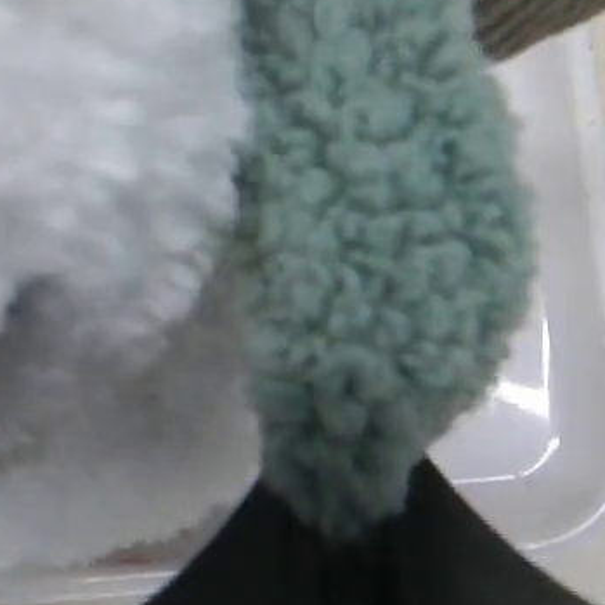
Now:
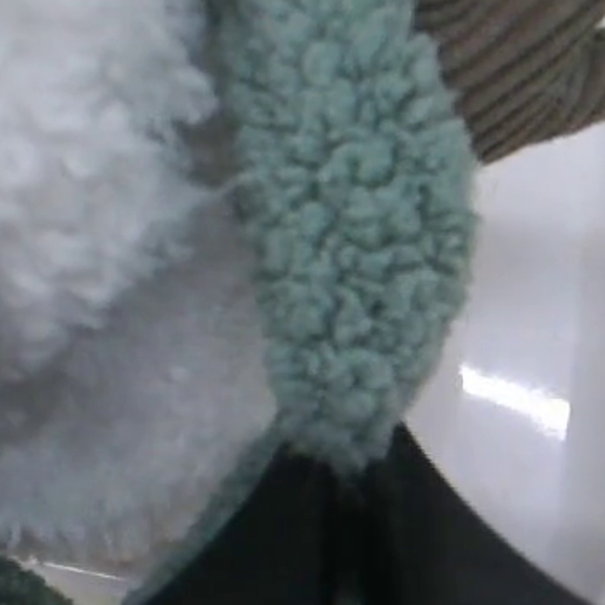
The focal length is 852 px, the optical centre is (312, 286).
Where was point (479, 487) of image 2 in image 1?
hidden
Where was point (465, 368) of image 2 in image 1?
hidden
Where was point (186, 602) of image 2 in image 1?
on the gripper
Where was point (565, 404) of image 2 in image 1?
hidden
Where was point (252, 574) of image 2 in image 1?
on the gripper
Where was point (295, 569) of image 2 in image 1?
on the gripper
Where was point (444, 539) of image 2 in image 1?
on the gripper
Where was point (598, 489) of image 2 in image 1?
hidden
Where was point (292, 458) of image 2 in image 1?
on the gripper
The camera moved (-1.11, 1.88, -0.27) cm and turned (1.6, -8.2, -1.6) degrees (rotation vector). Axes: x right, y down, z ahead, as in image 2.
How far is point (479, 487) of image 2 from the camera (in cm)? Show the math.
Match in image 1: hidden, so can't triangulate
Depth ≈ 21.3 cm
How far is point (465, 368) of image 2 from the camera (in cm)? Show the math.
Match in image 1: hidden, so can't triangulate
Depth ≈ 21.9 cm
